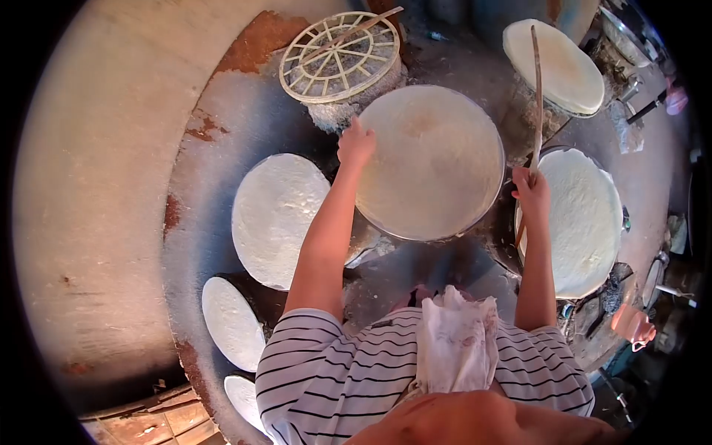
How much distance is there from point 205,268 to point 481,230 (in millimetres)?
1175

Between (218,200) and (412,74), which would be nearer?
(218,200)

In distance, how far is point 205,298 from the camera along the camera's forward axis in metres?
0.70

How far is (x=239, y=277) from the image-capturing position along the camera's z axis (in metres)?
0.69

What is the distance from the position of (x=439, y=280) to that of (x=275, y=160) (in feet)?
3.55

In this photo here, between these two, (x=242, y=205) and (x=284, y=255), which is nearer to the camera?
(x=284, y=255)

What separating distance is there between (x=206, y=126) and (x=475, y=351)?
0.97 metres

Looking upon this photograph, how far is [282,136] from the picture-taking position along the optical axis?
3.276 ft

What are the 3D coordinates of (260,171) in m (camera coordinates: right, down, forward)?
(-0.290, -0.130, 0.614)

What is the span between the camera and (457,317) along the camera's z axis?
0.793 feet

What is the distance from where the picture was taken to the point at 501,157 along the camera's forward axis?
1.381 ft

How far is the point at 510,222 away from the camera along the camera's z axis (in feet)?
1.48

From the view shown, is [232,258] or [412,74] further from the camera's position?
[412,74]

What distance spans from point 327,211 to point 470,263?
109.0 centimetres

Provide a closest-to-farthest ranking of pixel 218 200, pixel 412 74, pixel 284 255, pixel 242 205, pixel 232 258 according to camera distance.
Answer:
pixel 284 255
pixel 242 205
pixel 218 200
pixel 232 258
pixel 412 74

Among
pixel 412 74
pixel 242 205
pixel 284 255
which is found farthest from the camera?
pixel 412 74

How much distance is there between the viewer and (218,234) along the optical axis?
2.847 ft

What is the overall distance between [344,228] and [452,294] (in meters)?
0.22

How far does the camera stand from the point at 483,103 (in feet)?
4.04

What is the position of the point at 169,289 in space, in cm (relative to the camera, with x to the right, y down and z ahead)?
(-77.6, 30.2, 65.0)

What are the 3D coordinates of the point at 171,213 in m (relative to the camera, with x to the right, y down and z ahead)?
(-0.714, -0.009, 0.646)

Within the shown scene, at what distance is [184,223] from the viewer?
0.71 meters

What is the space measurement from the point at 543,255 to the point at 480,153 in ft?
0.83
